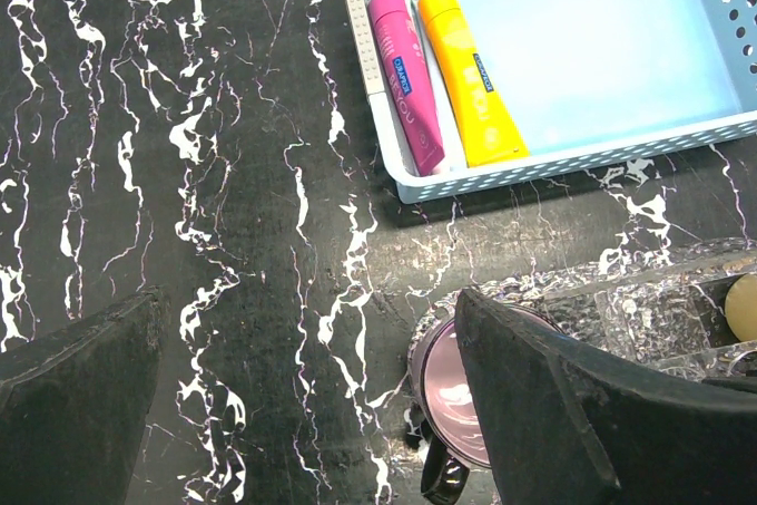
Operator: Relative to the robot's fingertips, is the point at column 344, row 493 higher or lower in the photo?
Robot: Lower.
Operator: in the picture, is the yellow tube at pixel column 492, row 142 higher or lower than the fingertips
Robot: Higher.
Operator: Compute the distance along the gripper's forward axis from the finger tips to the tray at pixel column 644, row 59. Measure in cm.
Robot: 26.8 cm.
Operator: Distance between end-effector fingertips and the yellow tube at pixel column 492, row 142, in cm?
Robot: 26.7 cm.
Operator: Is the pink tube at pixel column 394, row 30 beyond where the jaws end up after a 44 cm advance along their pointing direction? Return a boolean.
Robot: False
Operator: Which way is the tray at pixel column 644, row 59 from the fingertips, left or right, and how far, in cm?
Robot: Right: 25.8 cm.
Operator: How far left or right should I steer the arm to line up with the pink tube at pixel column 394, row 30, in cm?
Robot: Right: 6.0 cm.
